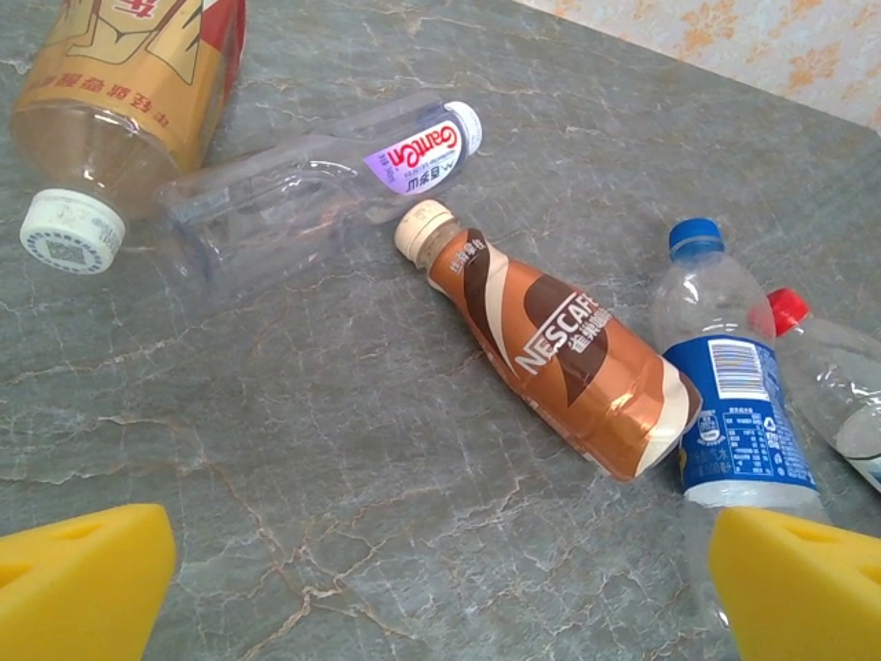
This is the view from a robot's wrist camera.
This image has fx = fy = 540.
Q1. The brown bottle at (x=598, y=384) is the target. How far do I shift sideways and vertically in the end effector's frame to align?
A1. 0.066 m to the right / 0.047 m down

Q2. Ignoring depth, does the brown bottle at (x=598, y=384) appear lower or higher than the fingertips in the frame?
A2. higher

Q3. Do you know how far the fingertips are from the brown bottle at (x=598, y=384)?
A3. 0.151 m

